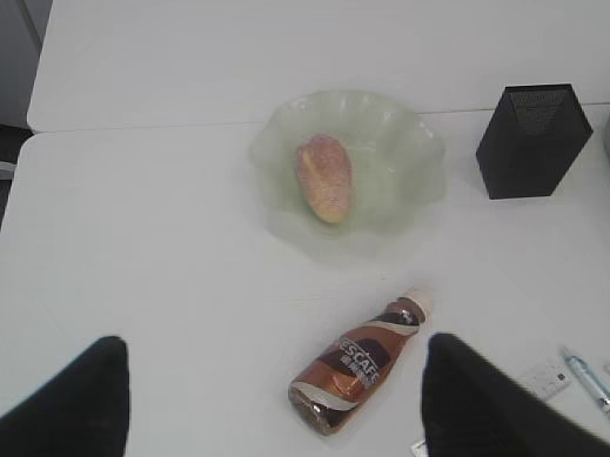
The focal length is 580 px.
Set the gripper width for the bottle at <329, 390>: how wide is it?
5.2 cm

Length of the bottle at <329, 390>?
16.8 cm

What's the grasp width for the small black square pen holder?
11.8 cm

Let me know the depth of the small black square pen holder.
65.3 cm

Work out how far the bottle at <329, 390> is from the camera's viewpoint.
49.7 cm

